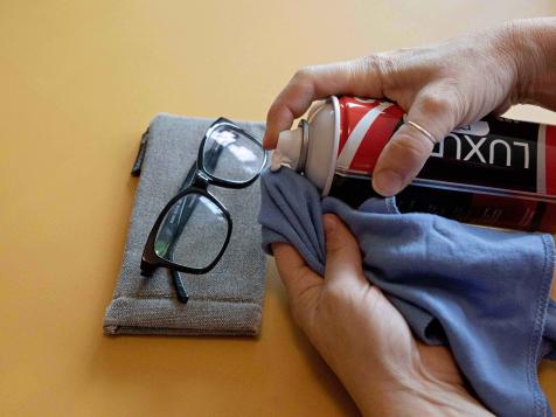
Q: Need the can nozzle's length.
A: Measured along its longest side, the can nozzle is about 3.6 centimeters.
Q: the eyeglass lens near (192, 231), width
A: To grasp the eyeglass lens near (192, 231), the gripper must open about 5.1 centimeters.
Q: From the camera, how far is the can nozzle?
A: The distance between the camera and the can nozzle comes out to 47.1 centimeters.
